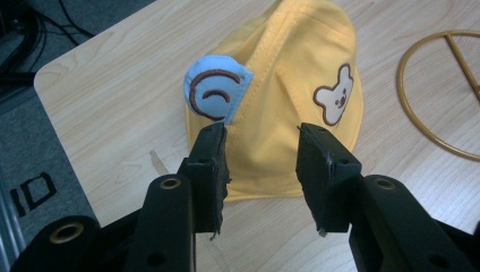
[request] Q: distance between the yellow hat located at (275, 81) and the small light blue tag located at (217, 81)? Give it in m.
[reply] roughly 0.051 m
[request] Quick check: width of the small light blue tag located at (217, 81)? Give it in m.
[reply] roughly 0.038 m
[request] Hey, which is nearer the camera, the small light blue tag located at (217, 81) or the yellow hat located at (275, 81)?
[reply] the small light blue tag
